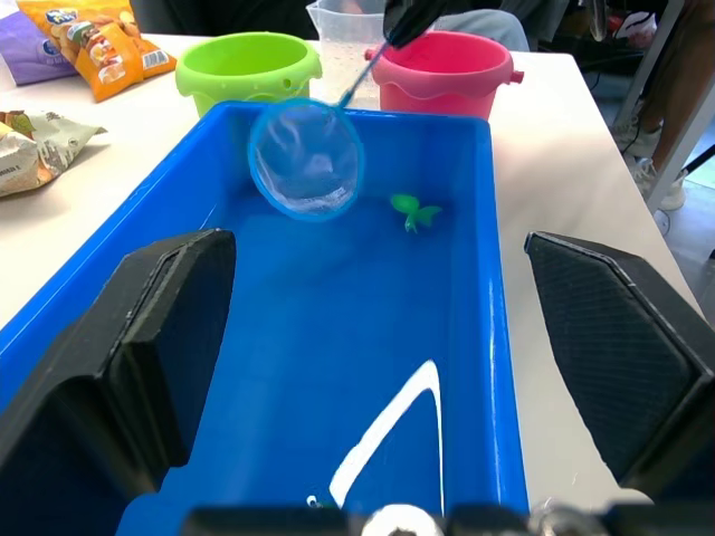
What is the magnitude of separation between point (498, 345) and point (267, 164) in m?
0.172

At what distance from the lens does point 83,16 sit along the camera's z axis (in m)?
0.498

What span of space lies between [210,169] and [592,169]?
0.328 m

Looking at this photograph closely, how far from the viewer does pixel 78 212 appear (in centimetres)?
35.1

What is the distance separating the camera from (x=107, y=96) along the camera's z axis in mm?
509

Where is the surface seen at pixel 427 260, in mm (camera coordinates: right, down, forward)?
(45, -4, 274)

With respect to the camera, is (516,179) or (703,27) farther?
(703,27)

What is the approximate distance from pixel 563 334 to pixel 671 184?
1484 millimetres

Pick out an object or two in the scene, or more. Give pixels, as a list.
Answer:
- clear cup (341, 18)

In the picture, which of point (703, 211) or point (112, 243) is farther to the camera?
point (703, 211)

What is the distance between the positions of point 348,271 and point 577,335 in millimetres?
194

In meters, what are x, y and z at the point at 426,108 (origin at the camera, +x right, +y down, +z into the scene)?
(0.052, -0.117, 0.322)

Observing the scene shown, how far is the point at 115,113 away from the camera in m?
0.483

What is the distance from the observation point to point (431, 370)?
0.704 feet

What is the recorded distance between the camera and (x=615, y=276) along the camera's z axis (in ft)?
0.227

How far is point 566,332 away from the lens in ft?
0.273

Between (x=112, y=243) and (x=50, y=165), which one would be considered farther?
(x=50, y=165)

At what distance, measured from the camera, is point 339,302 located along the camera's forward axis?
0.251 meters
